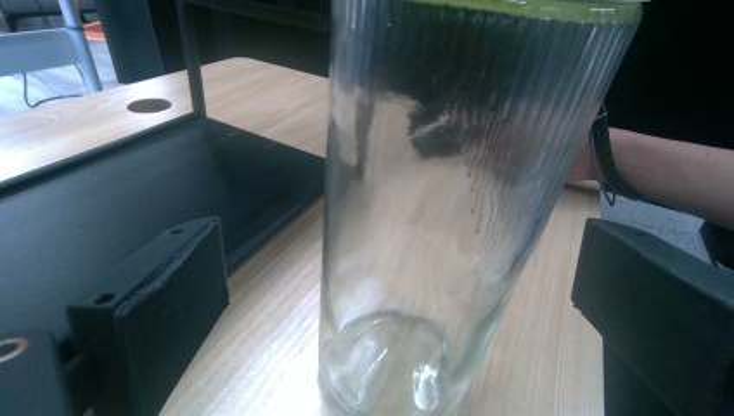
the jar at x=433, y=215 depth estimate: 0.105 metres.
more remote of the spot at pixel x=25, y=65 and the spot at pixel x=115, y=342: The spot at pixel x=25, y=65.
lens-to-spot at pixel x=269, y=108 distance: 0.493 metres.
the spot at pixel x=63, y=123 depth value: 0.407 metres.
the spot at pixel x=570, y=238 observed depth: 0.318 metres.
